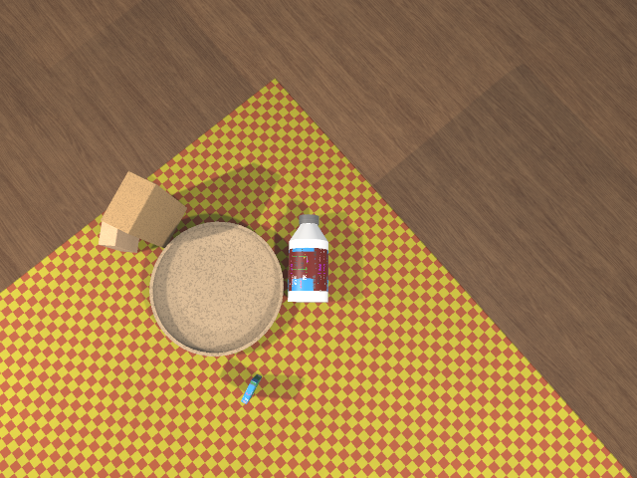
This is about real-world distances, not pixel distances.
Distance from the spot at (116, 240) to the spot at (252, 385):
10.9 inches
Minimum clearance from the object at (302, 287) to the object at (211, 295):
0.3 inches
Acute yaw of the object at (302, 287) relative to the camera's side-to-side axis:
89 deg
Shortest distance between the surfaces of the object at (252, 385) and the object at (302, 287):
4.6 inches
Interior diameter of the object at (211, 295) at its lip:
7.4 inches
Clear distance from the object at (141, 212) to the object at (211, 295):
0.3 inches
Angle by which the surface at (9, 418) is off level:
0 deg
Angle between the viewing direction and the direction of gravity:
9 deg
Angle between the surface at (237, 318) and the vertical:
90 deg
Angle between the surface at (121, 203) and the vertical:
90 deg
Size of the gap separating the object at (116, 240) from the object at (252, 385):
10.4 inches
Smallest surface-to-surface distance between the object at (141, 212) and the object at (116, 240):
0.2 inches
